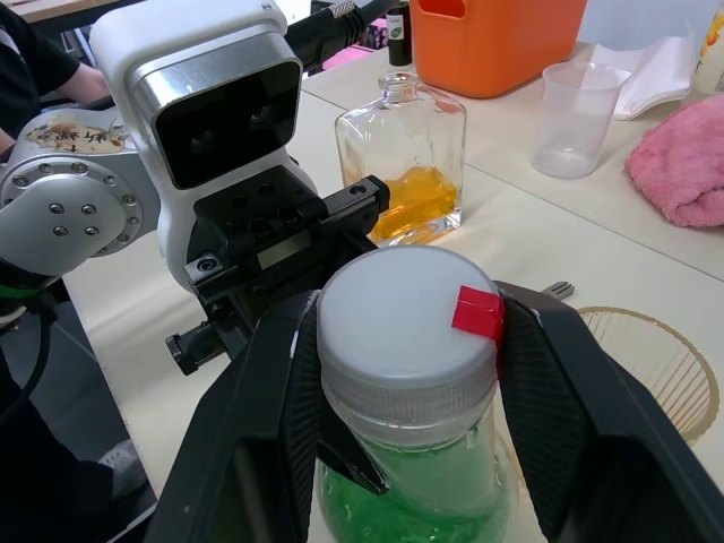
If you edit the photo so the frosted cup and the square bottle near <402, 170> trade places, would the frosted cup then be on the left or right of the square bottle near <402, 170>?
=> left
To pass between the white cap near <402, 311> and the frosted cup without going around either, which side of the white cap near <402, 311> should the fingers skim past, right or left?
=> right
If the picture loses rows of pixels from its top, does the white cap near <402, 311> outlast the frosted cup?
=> yes
